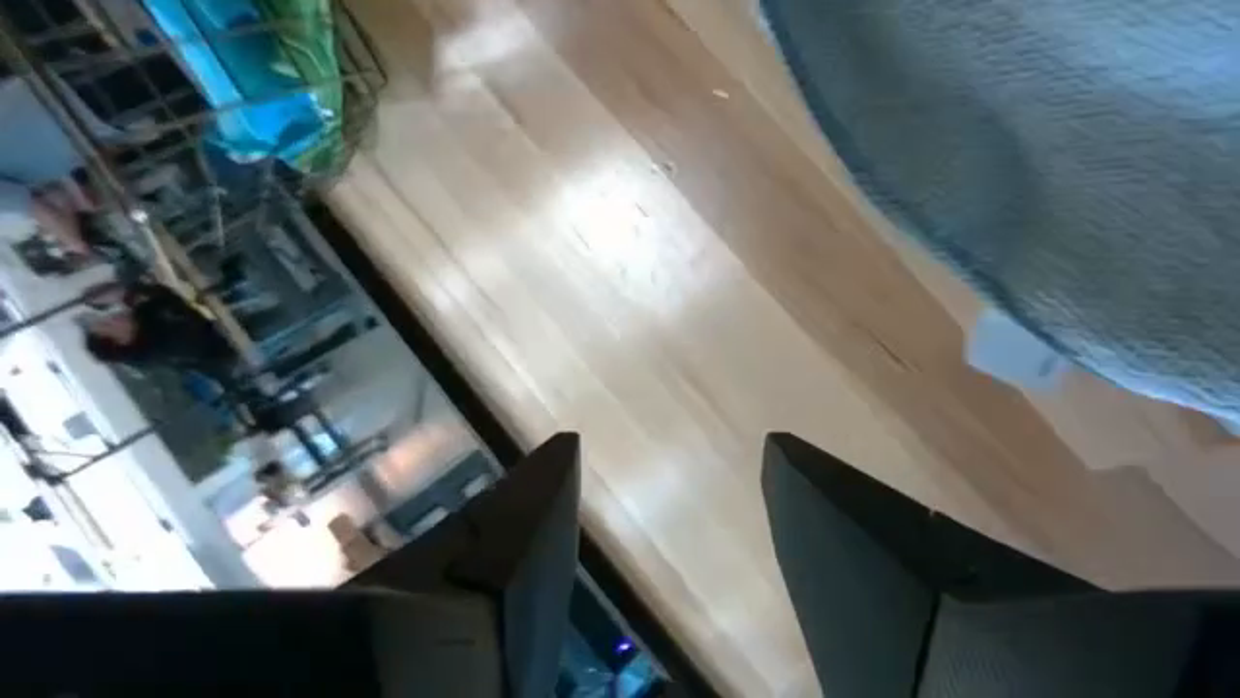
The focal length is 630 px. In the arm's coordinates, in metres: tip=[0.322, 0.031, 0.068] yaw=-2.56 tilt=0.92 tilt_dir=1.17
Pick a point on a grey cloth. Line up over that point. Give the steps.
Grey cloth: at (1031, 119)
Spot straight below the gripper: (918, 266)
Offset right in the picture: about 0.010 m
Offset up in the picture: about 0.040 m
Picture right, in the arm's axes = (cos(yaw), sin(yaw)) = (cos(-2.56), sin(-2.56)) = (-0.836, -0.549)
Picture up, in the arm's axes = (-sin(yaw), cos(yaw)) = (0.549, -0.836)
Move = offset right * picture right + offset up * picture up = 0.010 * (-0.836, -0.549) + 0.040 * (0.549, -0.836) = (0.014, -0.039) m
Target = tip + move = (0.322, 0.031) + (0.014, -0.039) = (0.336, -0.008) m
Length of the move = sqrt(0.014^2 + (-0.039)^2) = 0.041 m
Lined up before moving (within 0.02 m)? 0.041 >= 0.02, so no
